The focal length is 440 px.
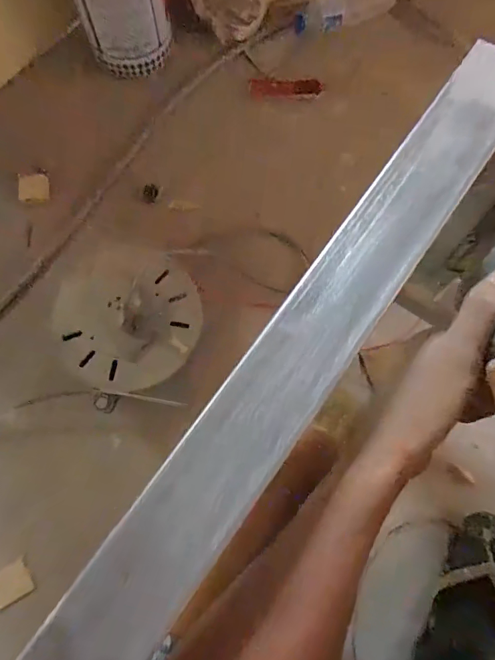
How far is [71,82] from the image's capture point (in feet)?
3.099

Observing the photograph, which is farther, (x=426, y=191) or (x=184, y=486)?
(x=426, y=191)

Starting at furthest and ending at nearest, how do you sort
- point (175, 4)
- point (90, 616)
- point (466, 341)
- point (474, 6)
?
1. point (474, 6)
2. point (175, 4)
3. point (466, 341)
4. point (90, 616)

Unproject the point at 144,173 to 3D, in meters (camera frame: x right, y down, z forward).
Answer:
(-0.185, -0.282, 0.785)

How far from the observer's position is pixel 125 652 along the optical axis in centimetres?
20.0

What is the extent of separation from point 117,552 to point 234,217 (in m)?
0.667

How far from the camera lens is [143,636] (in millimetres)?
201

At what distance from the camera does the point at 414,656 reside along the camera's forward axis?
59.3cm

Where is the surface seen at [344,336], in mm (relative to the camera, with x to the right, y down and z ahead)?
(52, 3, 237)

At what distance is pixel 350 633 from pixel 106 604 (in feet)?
1.827

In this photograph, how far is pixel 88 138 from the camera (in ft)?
3.283

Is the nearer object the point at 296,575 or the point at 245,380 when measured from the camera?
the point at 245,380

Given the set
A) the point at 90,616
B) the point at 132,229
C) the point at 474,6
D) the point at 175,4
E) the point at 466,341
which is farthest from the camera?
the point at 474,6

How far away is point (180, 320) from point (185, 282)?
6.6cm

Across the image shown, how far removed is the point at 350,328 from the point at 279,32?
0.899 m

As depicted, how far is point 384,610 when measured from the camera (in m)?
0.622

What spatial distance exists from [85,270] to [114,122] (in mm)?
508

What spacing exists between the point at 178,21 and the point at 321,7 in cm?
28.8

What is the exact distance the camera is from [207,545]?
209 millimetres

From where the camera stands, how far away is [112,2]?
2.585 ft

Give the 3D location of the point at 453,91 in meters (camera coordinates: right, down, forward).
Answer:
(0.134, -0.155, 0.285)

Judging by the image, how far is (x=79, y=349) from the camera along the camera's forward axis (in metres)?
0.665

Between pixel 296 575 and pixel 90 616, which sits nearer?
pixel 90 616
